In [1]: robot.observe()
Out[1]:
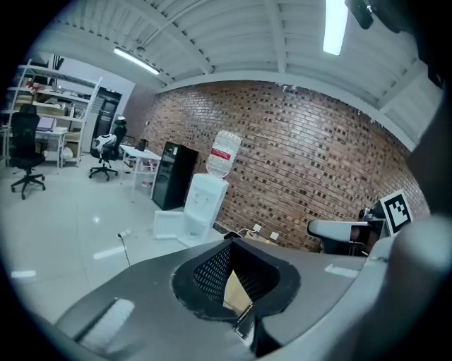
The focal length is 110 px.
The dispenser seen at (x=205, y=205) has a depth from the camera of 930 mm.
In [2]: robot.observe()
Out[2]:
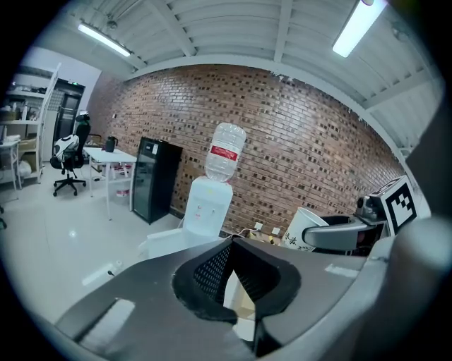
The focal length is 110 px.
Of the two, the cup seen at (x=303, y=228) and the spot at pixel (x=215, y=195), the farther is the spot at pixel (x=215, y=195).
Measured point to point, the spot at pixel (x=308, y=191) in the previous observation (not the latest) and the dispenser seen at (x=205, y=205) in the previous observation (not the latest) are 1132 mm apart.
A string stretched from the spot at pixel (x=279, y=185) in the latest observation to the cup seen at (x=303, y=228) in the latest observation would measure 1132 mm.
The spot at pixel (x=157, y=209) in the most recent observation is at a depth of 1196 mm.
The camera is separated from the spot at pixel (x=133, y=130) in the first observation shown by 3048 mm.
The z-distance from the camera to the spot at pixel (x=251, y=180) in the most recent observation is 1215 mm.
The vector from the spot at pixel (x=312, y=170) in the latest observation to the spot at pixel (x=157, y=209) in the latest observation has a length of 1961 mm.
